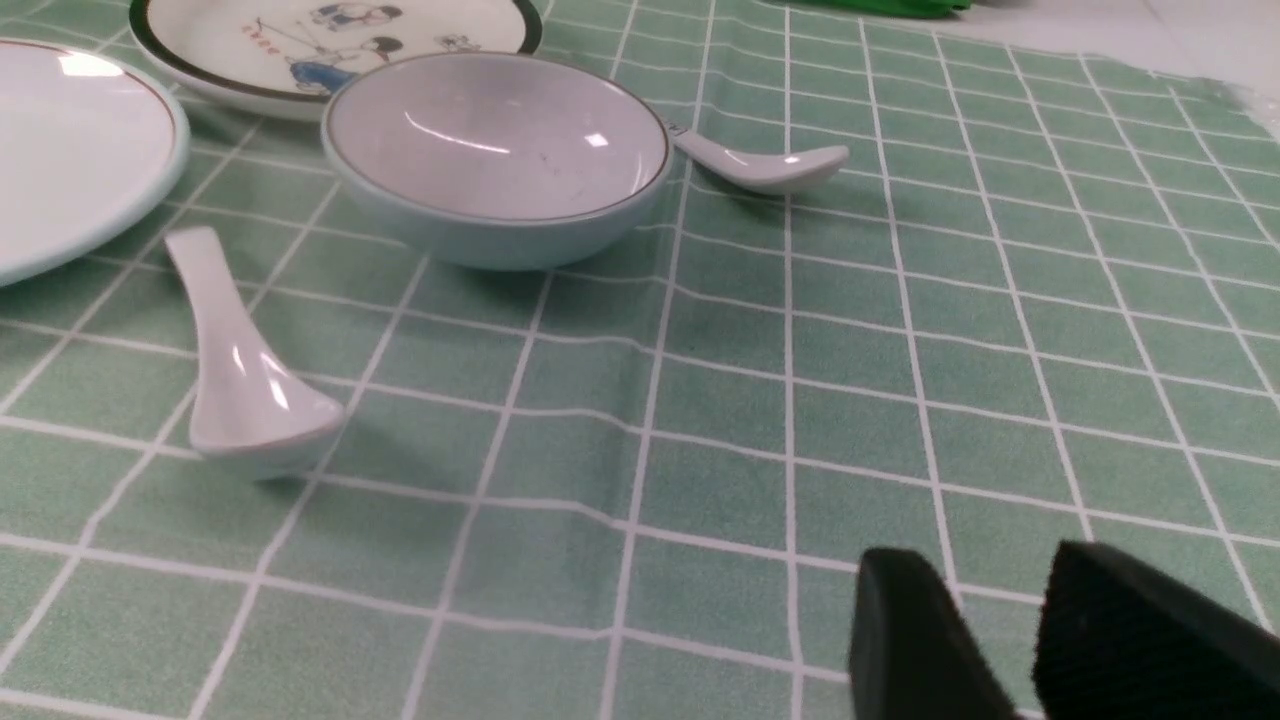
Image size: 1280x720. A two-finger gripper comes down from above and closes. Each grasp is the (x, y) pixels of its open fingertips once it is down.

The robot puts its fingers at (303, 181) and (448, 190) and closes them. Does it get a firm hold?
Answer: Yes

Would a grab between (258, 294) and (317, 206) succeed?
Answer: No

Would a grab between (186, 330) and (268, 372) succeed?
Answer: No

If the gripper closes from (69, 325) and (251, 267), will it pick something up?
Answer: No

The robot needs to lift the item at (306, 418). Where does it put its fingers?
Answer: [[153, 387], [299, 341]]

